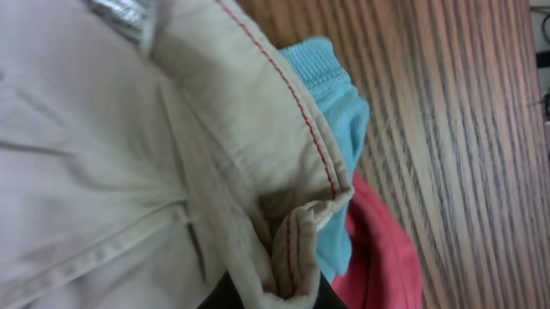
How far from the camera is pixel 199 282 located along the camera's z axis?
122 mm

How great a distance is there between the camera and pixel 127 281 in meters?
0.122

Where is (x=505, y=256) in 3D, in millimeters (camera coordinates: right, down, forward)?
(107, 47, 126)

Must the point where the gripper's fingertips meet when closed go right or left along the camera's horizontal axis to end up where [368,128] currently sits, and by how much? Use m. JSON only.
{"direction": "right", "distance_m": 0.042}

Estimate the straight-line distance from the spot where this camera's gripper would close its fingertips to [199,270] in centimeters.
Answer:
4.4

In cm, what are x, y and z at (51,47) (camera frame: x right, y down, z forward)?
(-9.0, -4.3, 11.2)

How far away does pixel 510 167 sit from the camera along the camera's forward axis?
12.2cm

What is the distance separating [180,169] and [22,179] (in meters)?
0.069

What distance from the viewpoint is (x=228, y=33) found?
107 mm

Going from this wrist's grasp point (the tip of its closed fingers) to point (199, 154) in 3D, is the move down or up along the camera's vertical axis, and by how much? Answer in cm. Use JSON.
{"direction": "up", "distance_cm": 3.5}

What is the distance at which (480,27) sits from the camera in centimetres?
11.5

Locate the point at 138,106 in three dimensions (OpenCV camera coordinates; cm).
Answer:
(-5.6, -1.9, 11.6)

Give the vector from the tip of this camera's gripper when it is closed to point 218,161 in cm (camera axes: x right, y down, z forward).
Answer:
(-2.0, -3.2, 1.3)

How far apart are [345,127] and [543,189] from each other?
9.5 cm

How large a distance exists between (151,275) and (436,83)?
0.490ft

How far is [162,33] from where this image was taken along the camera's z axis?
0.109 m

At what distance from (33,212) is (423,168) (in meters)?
0.172

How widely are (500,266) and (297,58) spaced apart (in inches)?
5.18

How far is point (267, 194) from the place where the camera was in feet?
0.353

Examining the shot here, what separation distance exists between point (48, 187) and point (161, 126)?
5.8cm

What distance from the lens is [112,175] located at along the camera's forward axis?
0.120 metres

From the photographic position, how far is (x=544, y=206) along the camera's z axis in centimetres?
12.3
